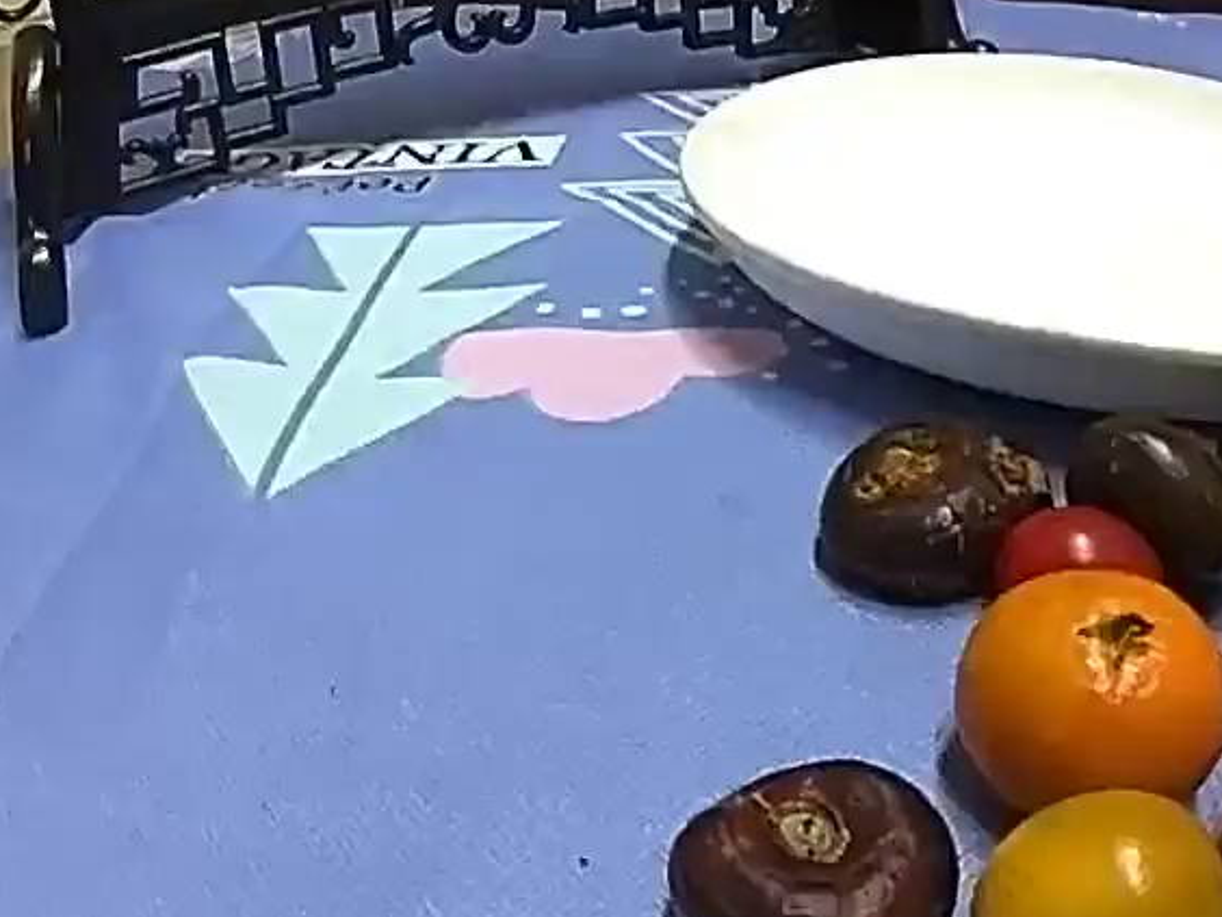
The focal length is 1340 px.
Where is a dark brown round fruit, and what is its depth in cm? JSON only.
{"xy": [811, 881], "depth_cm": 18.4}
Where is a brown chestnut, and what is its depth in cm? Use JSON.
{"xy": [1147, 471], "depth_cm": 24.2}
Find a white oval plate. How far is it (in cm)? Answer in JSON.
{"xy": [1028, 226], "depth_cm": 39.6}
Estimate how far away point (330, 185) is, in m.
0.461
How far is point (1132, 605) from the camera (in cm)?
20.2
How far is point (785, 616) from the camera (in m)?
0.259
